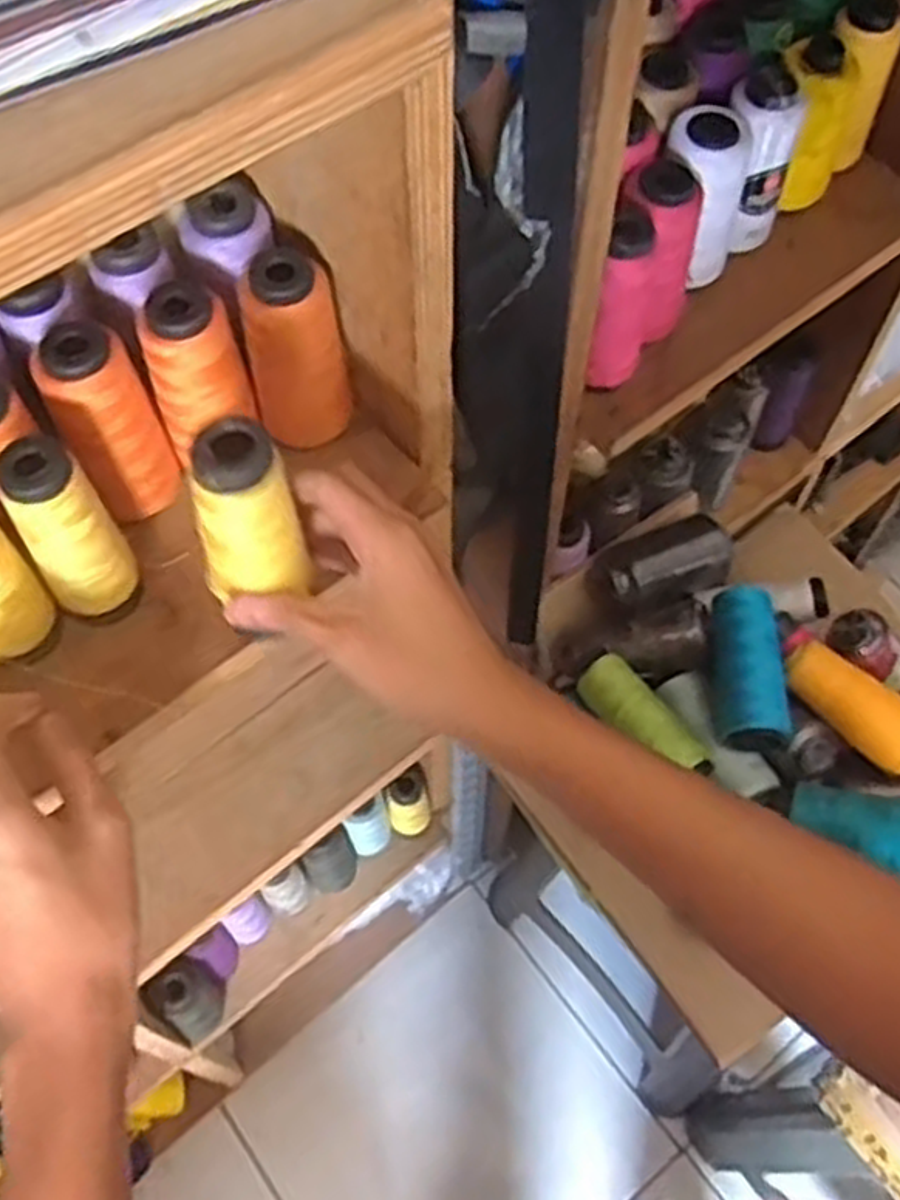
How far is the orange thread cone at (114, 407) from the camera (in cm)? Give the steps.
Opposite edges: (59, 322), (156, 515)
Real span ≈ 10.4 cm
Apparent span = √((156 - 59)² + (515 - 322)²) = 216 px
Focal length ≈ 1090 px
Distance from the camera = focal length · real span / apparent span = 1090 · 10.4 / 216 = 52.5 cm
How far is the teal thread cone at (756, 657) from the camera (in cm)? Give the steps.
Opposite edges: (735, 584), (758, 750)
Real span ≈ 12.0 cm
Apparent span = √((758 - 735)² + (750 - 584)²) = 168 px
Distance from the camera = focal length · real span / apparent span = 1090 · 12.0 / 168 = 77.9 cm
